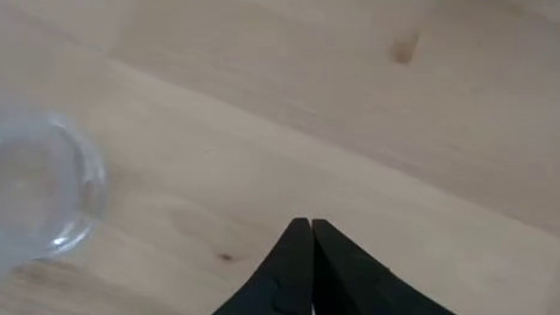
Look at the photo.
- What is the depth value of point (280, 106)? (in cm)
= 17.5
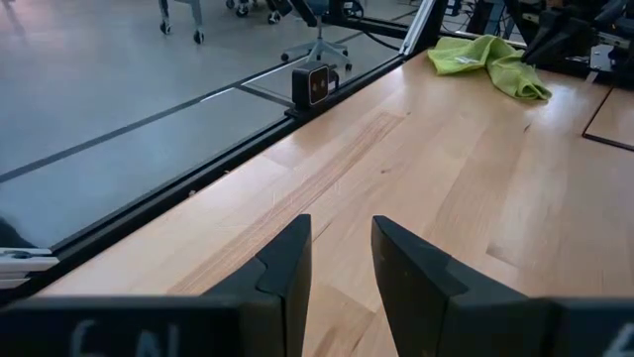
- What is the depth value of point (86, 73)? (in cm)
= 242.6
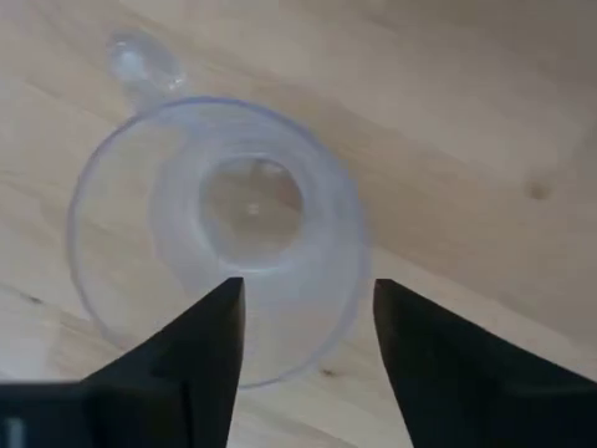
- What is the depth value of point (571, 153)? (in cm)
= 16.3
